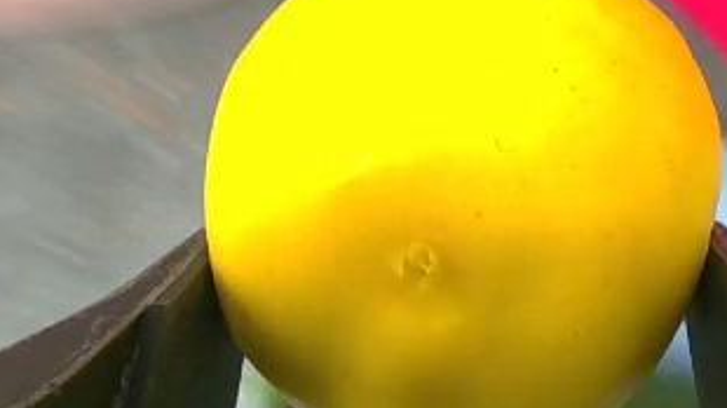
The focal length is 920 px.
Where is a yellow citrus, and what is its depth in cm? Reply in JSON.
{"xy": [463, 186], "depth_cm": 11.3}
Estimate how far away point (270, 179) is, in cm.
11.6
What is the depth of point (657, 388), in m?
0.27
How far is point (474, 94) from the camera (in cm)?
11.4
